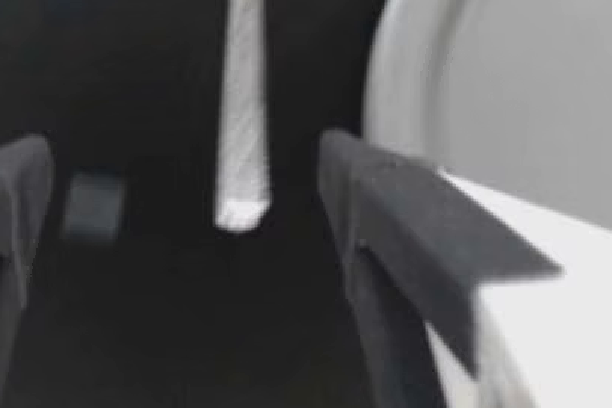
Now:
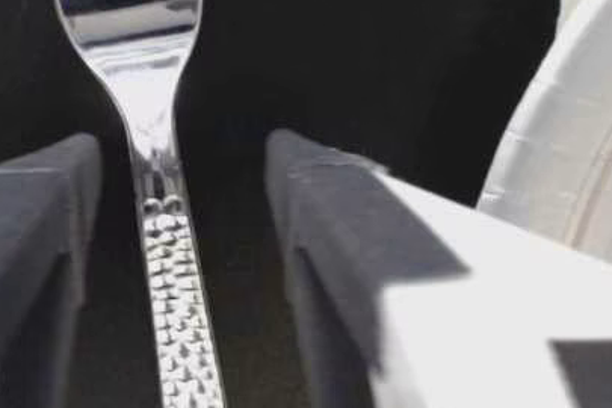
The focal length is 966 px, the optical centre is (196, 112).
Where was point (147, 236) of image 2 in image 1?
out of view
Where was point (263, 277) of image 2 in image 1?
out of view
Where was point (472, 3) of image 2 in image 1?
out of view
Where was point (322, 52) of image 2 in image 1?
out of view
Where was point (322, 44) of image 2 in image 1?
out of view
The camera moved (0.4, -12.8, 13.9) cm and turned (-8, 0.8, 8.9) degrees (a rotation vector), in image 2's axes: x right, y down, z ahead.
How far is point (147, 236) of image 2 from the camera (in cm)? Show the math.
Same point in image 1: out of view, so can't triangulate
Estimated depth ≈ 16.5 cm
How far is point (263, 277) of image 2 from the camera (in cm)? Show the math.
Same point in image 1: out of view, so can't triangulate
Estimated depth ≈ 17.5 cm
